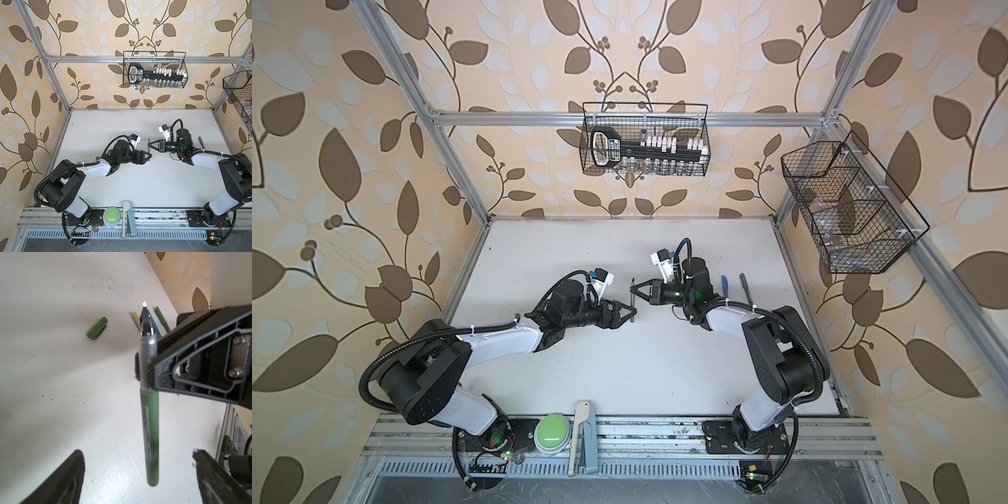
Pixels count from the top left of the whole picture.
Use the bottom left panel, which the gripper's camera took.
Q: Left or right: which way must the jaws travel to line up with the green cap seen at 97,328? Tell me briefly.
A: Easy: left.
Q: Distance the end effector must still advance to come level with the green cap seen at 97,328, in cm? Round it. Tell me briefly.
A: Close to 20 centimetres.
